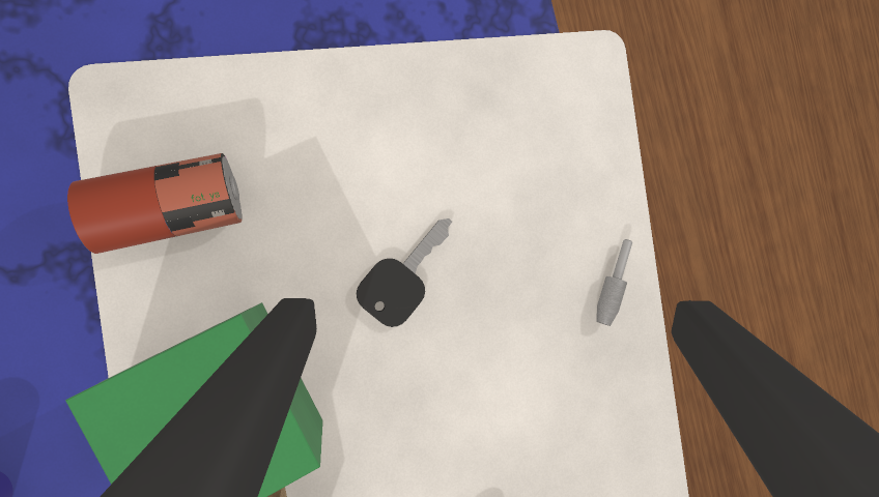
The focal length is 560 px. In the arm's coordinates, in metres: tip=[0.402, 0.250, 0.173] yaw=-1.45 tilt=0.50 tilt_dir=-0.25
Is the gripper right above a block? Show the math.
Block: pixel (164, 389)
Going straight down, the gripper lands at: (409, 289)
Error right in the picture ≈ -0.078 m
Error up in the picture ≈ -0.027 m
Picture right, in the arm's axes = (cos(yaw), sin(yaw)) = (cos(-1.45), sin(-1.45)) = (0.121, -0.993)
Picture up, in the arm's axes = (-sin(yaw), cos(yaw)) = (0.993, 0.121)
Move = error right × picture right + error up × picture up = -0.078 × (0.121, -0.993) + (-0.027) × (0.993, 0.121) = (-0.036, 0.074) m
Target = tip + move = (0.402, 0.250) + (-0.036, 0.074) = (0.366, 0.324) m
Length of the move = √((-0.036)² + 0.074²) = 0.082 m
Lined up (within 0.02 m)? 0.082 ≥ 0.02, so no
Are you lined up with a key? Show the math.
Key: pixel (399, 281)
Going straight down, the gripper lands at: (409, 289)
Error right in the picture ≈ -0.004 m
Error up in the picture ≈ 0.003 m
Picture right, in the arm's axes = (cos(yaw), sin(yaw)) = (cos(-1.45), sin(-1.45)) = (0.121, -0.993)
Picture up, in the arm's axes = (-sin(yaw), cos(yaw)) = (0.993, 0.121)
Move = error right × picture right + error up × picture up = -0.004 × (0.121, -0.993) + 0.003 × (0.993, 0.121) = (0.002, 0.004) m
Target = tip + move = (0.402, 0.250) + (0.002, 0.004) = (0.404, 0.254) m
Length of the move = √(0.002² + 0.004²) = 0.004 m
Lined up (within 0.02 m)? 0.004 < 0.02, so yes
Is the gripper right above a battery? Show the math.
Battery: pixel (153, 203)
Going straight down, the gripper lands at: (409, 289)
Error right in the picture ≈ -0.090 m
Error up in the picture ≈ 0.029 m
Picture right, in the arm's axes = (cos(yaw), sin(yaw)) = (cos(-1.45), sin(-1.45)) = (0.121, -0.993)
Picture up, in the arm's axes = (-sin(yaw), cos(yaw)) = (0.993, 0.121)
Move = error right × picture right + error up × picture up = -0.090 × (0.121, -0.993) + 0.029 × (0.993, 0.121) = (0.018, 0.093) m
Target = tip + move = (0.402, 0.250) + (0.018, 0.093) = (0.420, 0.343) m
Length of the move = √(0.018² + 0.093²) = 0.095 m
Lined up (within 0.02 m)? 0.095 ≥ 0.02, so no
